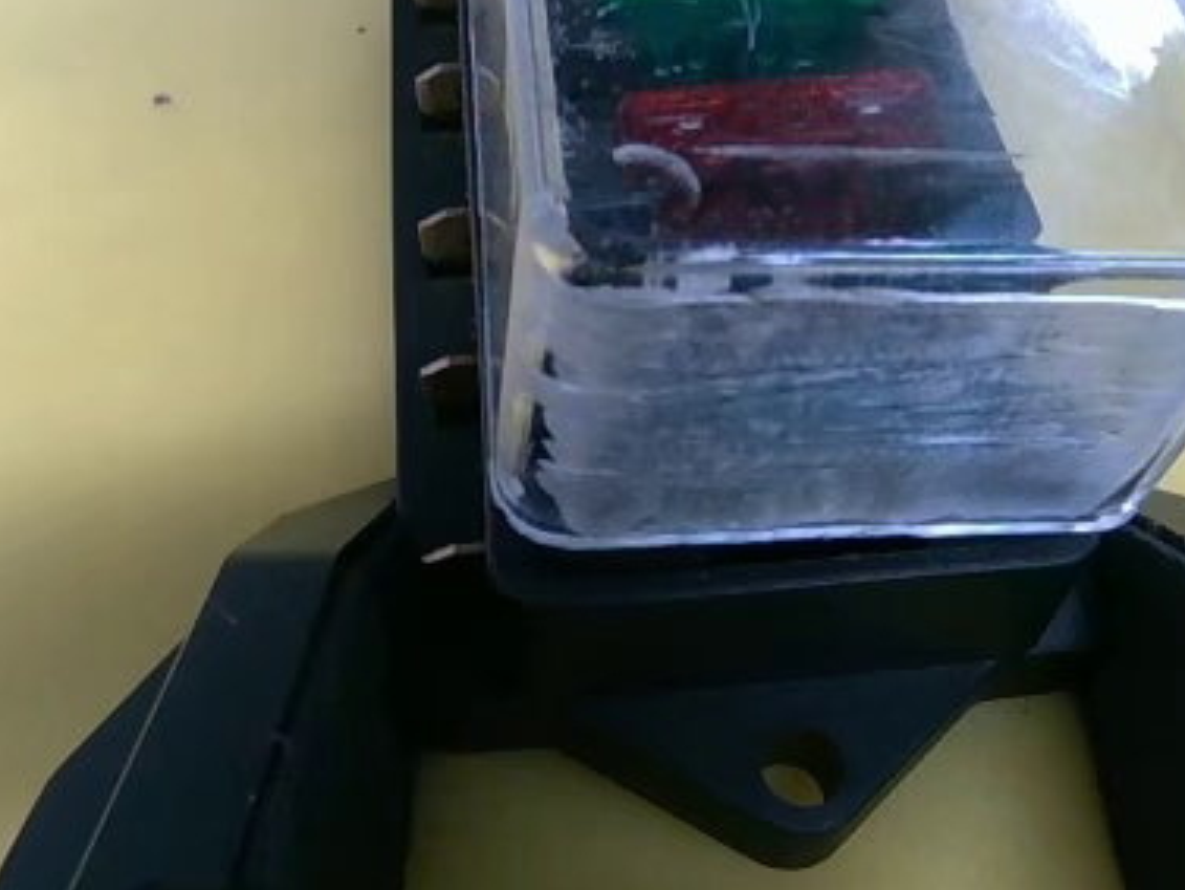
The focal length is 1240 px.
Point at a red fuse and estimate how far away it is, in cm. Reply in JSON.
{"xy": [799, 158], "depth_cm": 6.7}
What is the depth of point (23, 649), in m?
0.097
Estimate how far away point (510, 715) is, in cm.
8.2
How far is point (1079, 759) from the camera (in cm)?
8.7
